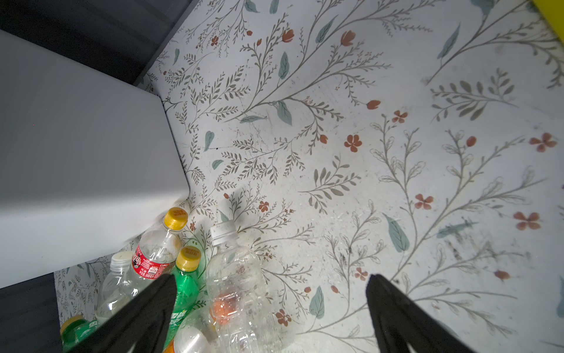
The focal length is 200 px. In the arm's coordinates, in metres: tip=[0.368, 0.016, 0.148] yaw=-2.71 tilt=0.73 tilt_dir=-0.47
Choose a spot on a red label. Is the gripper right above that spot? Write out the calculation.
Red label: pixel (147, 269)
Spot straight below the gripper: (331, 231)
Error right in the image ≈ -0.247 m
Error up in the image ≈ -0.060 m
Image right, in the arm's axes = (cos(yaw), sin(yaw)) = (cos(-2.71), sin(-2.71)) = (-0.908, -0.418)
Image up, in the arm's axes = (-sin(yaw), cos(yaw)) = (0.418, -0.908)
Move = error right × image right + error up × image up = -0.247 × (-0.908, -0.418) + (-0.060) × (0.418, -0.908) = (0.199, 0.158) m
Goal = tip + move = (0.368, 0.016) + (0.199, 0.158) = (0.567, 0.174) m
Length of the move = √(0.199² + 0.158²) = 0.254 m
Lined up (within 0.02 m)? 0.254 ≥ 0.02, so no
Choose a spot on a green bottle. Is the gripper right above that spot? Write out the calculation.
Green bottle: pixel (185, 271)
Spot straight below the gripper: (331, 231)
Error right in the image ≈ -0.187 m
Error up in the image ≈ -0.058 m
Image right, in the arm's axes = (cos(yaw), sin(yaw)) = (cos(-2.71), sin(-2.71)) = (-0.908, -0.418)
Image up, in the arm's axes = (-sin(yaw), cos(yaw)) = (0.418, -0.908)
Move = error right × image right + error up × image up = -0.187 × (-0.908, -0.418) + (-0.058) × (0.418, -0.908) = (0.146, 0.131) m
Goal = tip + move = (0.368, 0.016) + (0.146, 0.131) = (0.514, 0.147) m
Length of the move = √(0.146² + 0.131²) = 0.196 m
Lined up (within 0.02 m)? 0.196 ≥ 0.02, so no
